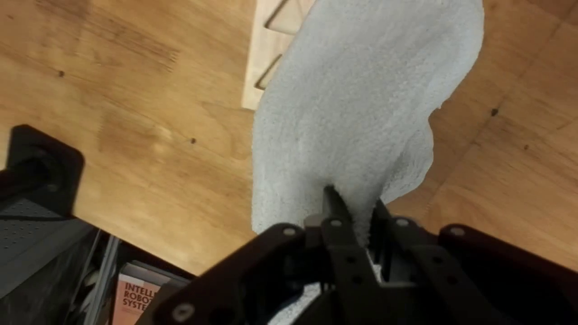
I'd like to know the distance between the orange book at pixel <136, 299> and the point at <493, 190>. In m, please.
0.86
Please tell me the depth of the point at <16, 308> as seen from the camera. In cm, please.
103
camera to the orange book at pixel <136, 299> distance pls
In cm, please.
85
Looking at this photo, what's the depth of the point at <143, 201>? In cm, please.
35
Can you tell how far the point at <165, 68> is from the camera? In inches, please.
12
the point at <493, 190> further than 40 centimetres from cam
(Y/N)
N
